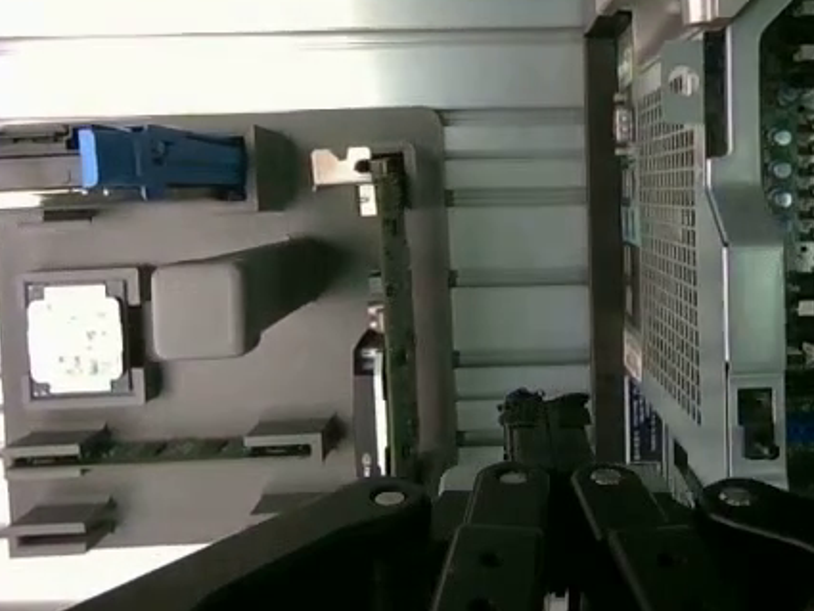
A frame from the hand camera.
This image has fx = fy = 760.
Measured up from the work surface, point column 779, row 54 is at 1.9 cm.
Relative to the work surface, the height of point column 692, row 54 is 15.4 cm.
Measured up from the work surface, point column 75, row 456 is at 2.9 cm.
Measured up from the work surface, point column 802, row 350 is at 2.1 cm.
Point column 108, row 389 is 1.9 cm above the work surface.
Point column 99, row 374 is 2.0 cm above the work surface.
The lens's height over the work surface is 37.5 cm.
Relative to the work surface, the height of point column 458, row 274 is 0.0 cm.
